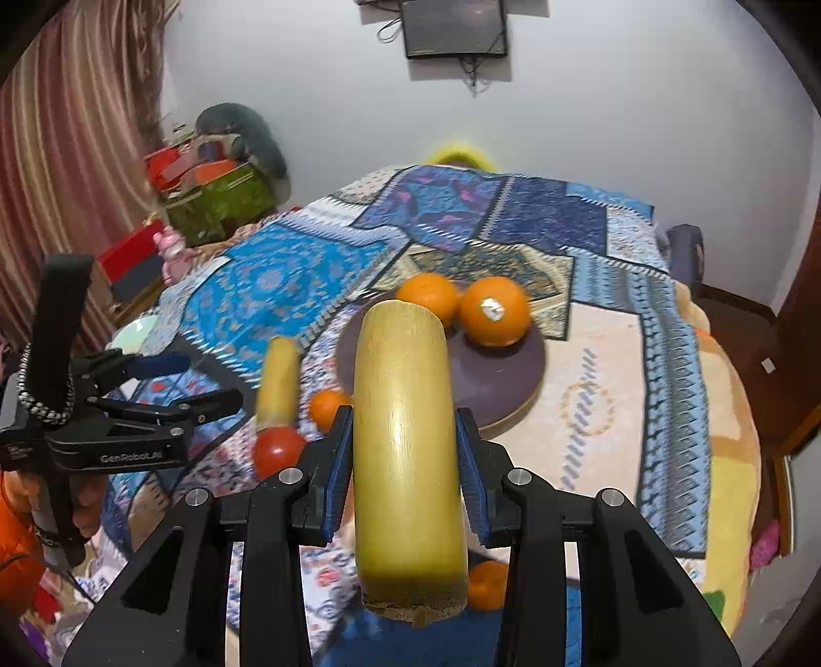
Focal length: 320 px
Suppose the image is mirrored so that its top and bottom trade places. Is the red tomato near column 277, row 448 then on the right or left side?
Left.
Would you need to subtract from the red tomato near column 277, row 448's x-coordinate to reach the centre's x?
No.
